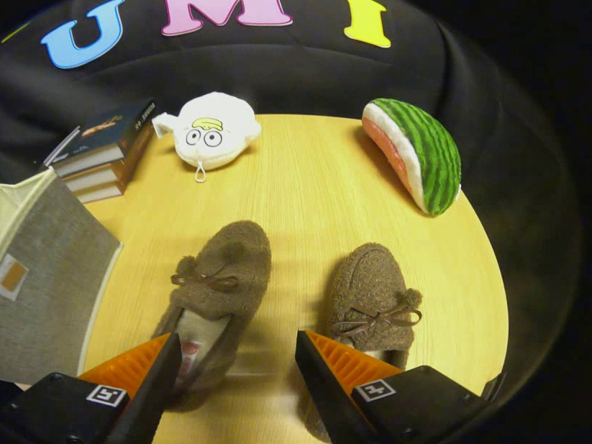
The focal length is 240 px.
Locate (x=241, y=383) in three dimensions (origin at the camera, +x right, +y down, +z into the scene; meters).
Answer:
(-0.045, 0.192, 0.186)

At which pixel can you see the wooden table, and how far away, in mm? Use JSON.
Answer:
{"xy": [305, 191], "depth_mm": 370}

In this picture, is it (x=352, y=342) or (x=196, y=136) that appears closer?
(x=352, y=342)

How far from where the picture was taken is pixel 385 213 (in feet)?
1.14

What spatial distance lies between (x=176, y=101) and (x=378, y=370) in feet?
2.61

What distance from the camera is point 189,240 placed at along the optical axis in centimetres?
29.8

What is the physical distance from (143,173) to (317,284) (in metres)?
0.41

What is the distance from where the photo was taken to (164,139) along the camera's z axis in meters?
0.48

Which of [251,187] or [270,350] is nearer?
[270,350]

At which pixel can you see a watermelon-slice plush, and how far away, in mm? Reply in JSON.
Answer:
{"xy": [416, 155], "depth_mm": 316}

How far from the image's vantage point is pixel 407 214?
0.35 meters

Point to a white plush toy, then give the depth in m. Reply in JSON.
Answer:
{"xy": [212, 133], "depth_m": 0.344}

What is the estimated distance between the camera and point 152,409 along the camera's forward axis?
0.05 metres

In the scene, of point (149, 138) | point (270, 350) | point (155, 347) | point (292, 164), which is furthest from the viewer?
point (149, 138)

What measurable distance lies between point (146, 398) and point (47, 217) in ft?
0.74

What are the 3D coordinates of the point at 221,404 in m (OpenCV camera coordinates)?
(-0.063, 0.217, 0.166)

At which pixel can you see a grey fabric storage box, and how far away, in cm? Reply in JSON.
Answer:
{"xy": [39, 277], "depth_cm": 11.8}

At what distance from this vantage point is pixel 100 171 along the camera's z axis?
0.29 meters

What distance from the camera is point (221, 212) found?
1.095 feet

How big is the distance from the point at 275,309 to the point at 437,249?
256 mm

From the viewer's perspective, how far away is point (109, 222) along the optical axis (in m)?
0.31
